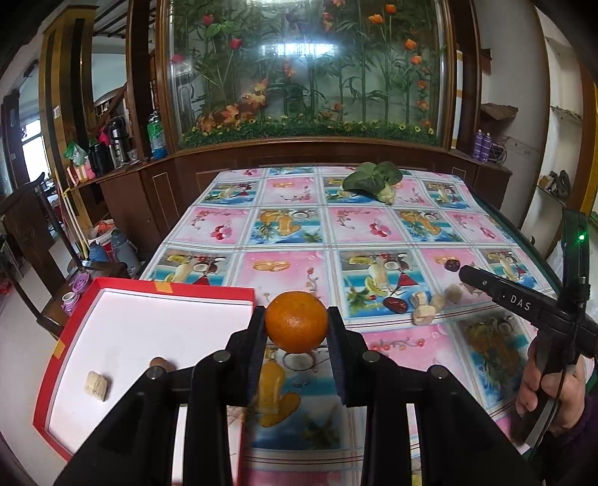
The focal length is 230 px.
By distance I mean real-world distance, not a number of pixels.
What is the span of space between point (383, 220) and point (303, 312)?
15.09 inches

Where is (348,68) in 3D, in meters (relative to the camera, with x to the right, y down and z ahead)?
(0.306, -1.083, 1.006)

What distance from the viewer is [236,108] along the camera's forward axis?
1.12 m

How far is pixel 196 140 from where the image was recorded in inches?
48.14

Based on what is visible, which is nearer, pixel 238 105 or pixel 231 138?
pixel 238 105

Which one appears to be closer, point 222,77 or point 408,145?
point 222,77

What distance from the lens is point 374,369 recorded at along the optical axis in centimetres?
6.9

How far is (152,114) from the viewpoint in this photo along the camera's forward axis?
1.02 m

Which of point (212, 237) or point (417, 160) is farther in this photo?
point (417, 160)

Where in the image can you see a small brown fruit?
[159,363]

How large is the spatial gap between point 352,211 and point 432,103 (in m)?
1.35

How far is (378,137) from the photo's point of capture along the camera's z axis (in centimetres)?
122.6

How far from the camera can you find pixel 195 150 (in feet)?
3.95

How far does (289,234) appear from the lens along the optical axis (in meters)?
0.40

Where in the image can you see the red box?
(52, 359)

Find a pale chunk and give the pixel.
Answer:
[96,385]

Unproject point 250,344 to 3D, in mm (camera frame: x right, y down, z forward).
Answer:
(-18, 36, 85)

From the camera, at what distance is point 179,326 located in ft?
0.78

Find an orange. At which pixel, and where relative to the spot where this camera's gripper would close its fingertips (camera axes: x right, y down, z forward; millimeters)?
[296,322], offset (0, -4, -32)

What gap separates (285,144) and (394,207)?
0.94m

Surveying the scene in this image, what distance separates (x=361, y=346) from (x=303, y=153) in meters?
1.31

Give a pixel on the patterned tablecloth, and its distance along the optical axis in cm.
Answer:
(295, 228), 41.2 cm
